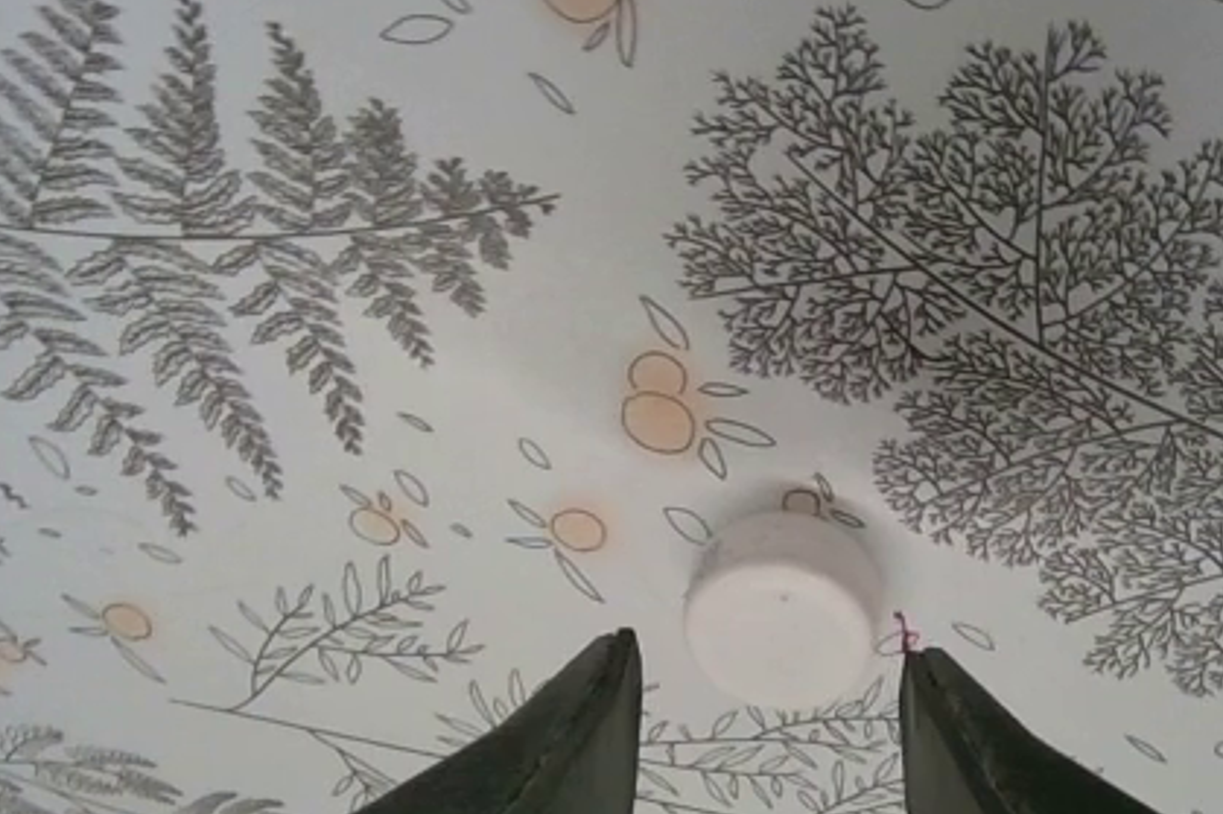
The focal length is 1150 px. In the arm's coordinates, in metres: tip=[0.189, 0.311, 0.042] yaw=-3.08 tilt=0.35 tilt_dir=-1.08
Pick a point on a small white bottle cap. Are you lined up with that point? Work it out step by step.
Small white bottle cap: pixel (786, 590)
Spot straight below the gripper: (793, 568)
Gap right in the picture ≈ -0.001 m
Gap up in the picture ≈ -0.003 m
Picture right, in the arm's axes = (cos(yaw), sin(yaw)) = (cos(-3.08), sin(-3.08)) = (-0.998, -0.062)
Picture up, in the arm's axes = (-sin(yaw), cos(yaw)) = (0.062, -0.998)
Move = gap right × picture right + gap up × picture up = -0.001 × (-0.998, -0.062) + (-0.003) × (0.062, -0.998) = (0.001, 0.003) m
Goal = tip + move = (0.189, 0.311) + (0.001, 0.003) = (0.190, 0.314) m
Length of the move = √(0.001² + 0.003²) = 0.003 m
Lined up (within 0.02 m)? 0.003 < 0.02, so yes
